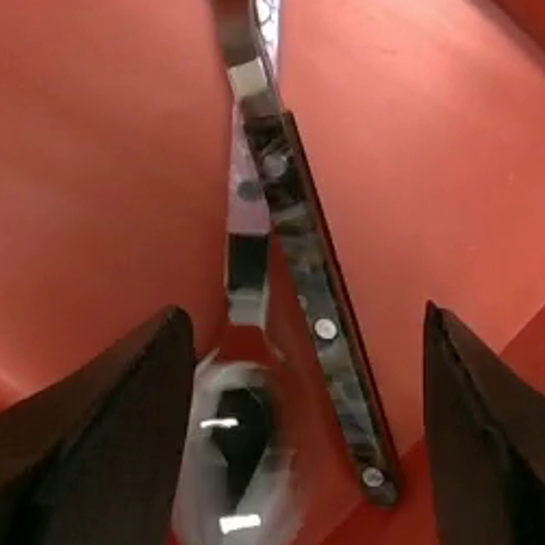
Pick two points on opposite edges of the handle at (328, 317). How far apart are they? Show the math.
Actual size ≈ 11.5 cm
Edge pixels: (266, 115), (387, 505)
Size in pixels = sqrt((387 - 266)^2 + (505 - 115)^2) = 408 px
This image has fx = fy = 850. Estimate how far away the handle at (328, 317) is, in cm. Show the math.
Distance = focal length * actual size / size in pixels = 850 * 11.5 / 408 = 24.0 cm
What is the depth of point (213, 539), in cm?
23.1
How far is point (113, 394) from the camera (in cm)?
9.9
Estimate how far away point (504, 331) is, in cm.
25.5
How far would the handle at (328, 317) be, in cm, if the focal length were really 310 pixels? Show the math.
Distance = focal length * actual size / size in pixels = 310 * 11.5 / 408 = 8.7 cm
